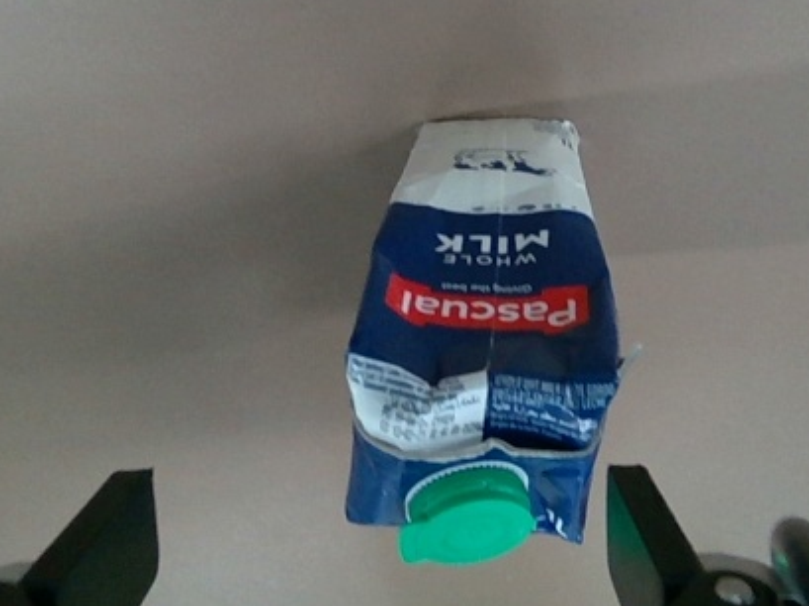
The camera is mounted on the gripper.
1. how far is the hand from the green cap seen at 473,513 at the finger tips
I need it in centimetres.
3.6cm
